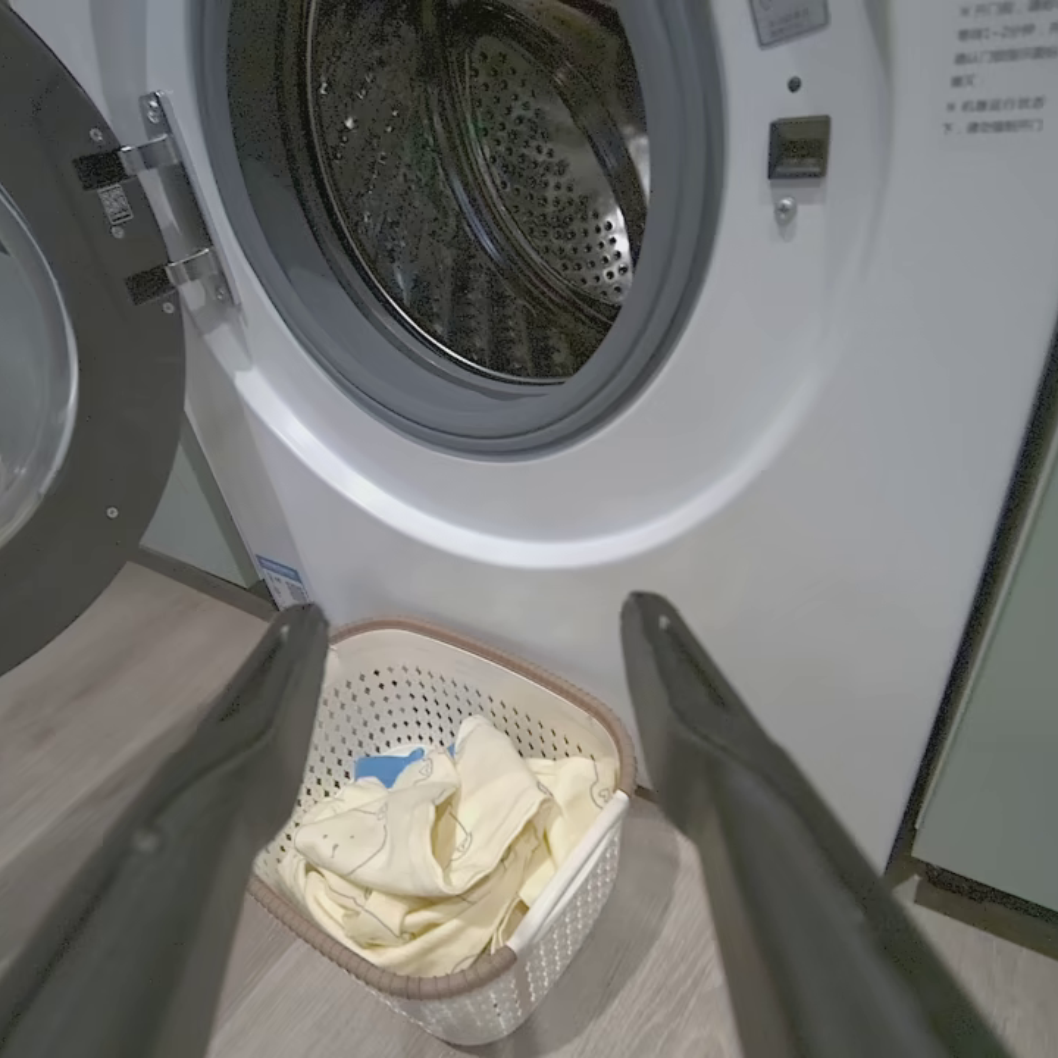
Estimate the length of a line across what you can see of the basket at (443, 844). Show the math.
Real span ≈ 24.7 cm
Endpoints: (388, 1003), (509, 658)
Span in pixels = √((509 - 388)² + (1003 - 658)²) = 366 px
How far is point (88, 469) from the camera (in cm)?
48.1
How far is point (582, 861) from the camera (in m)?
0.397
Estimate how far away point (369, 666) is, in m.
0.631
